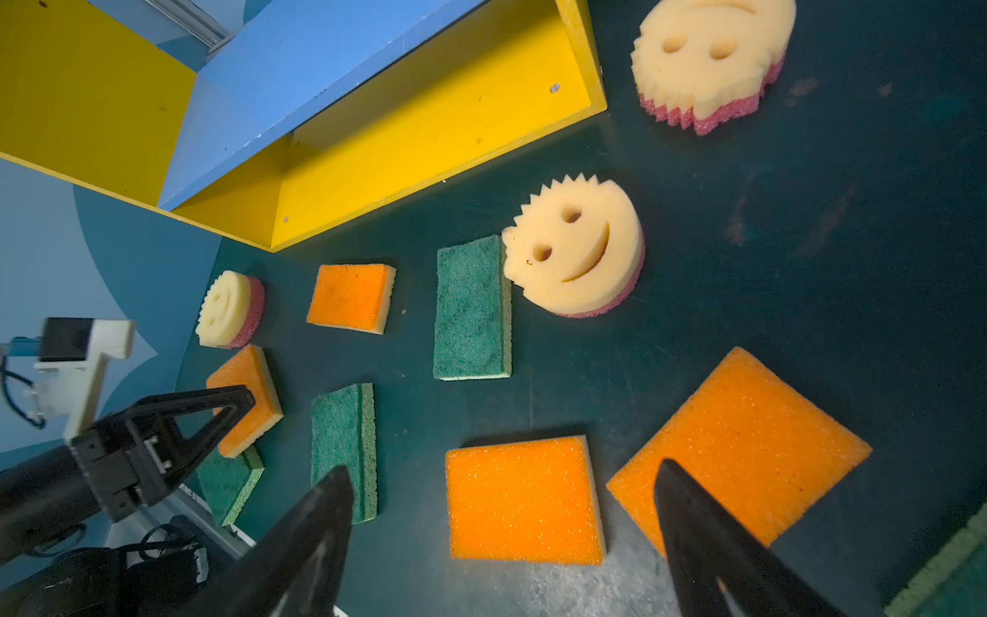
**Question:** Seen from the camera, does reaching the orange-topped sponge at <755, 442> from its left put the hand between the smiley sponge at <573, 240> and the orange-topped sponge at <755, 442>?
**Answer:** Yes.

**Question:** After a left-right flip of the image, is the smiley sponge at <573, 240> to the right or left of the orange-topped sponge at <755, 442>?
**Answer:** Right.

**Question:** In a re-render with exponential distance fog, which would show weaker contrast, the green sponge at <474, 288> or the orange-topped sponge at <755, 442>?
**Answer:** The green sponge.

